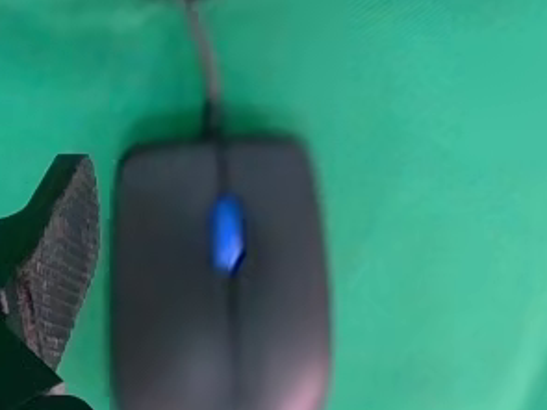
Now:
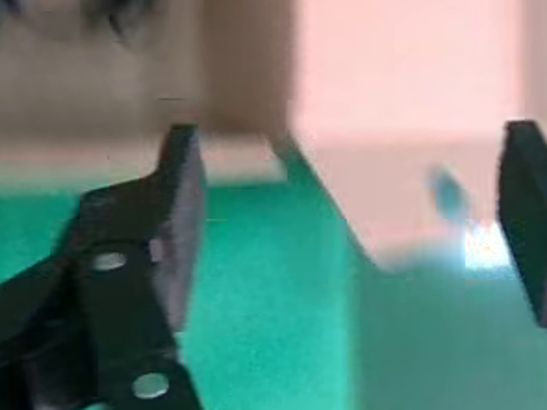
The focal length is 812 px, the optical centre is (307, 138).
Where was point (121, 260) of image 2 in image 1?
on the gripper
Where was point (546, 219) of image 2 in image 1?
on the gripper
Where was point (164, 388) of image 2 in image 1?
on the gripper
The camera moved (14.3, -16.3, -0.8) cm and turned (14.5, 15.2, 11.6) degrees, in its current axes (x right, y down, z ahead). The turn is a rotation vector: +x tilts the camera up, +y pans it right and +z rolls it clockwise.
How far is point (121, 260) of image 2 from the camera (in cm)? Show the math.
In image 1: it moves with the camera, so can't triangulate
Depth by eye ~ 11.5 cm
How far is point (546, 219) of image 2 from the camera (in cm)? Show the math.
In image 1: it moves with the camera, so can't triangulate
Depth by eye ~ 13.3 cm
